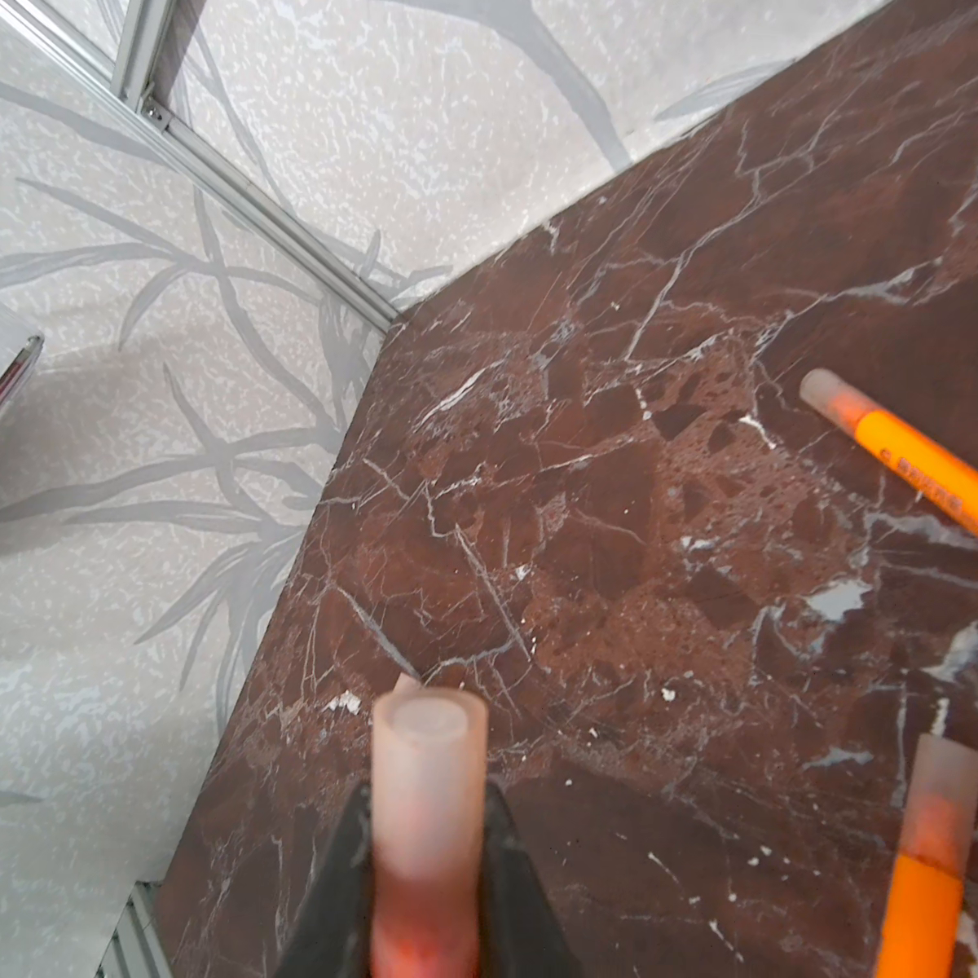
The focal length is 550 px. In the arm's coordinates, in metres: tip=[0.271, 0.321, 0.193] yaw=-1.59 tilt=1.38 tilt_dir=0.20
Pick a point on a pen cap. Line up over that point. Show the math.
Pen cap: at (427, 755)
Spot straight below the gripper: (834, 947)
Error right in the picture ≈ 0.027 m, after correcting for the viewing angle (in raw pixels, the point is left of the landing spot)
Error up in the picture ≈ -0.006 m, after correcting for the viewing angle (in raw pixels, the point is above the landing spot)
Picture right, in the arm's axes = (cos(yaw), sin(yaw)) = (cos(-1.59), sin(-1.59)) = (-0.019, -1.000)
Picture up, in the arm's axes = (-sin(yaw), cos(yaw)) = (1.000, -0.019)
Move = error right × picture right + error up × picture up = 0.027 × (-0.019, -1.000) + (-0.006) × (1.000, -0.019) = (-0.007, -0.027) m
New position = tip + move = (0.271, 0.321) + (-0.007, -0.027) = (0.264, 0.294) m
Distance to move = √((-0.007)² + (-0.027)²) = 0.028 m
Lined up to begin with (within 0.02 m)? 0.028 ≥ 0.02, so no
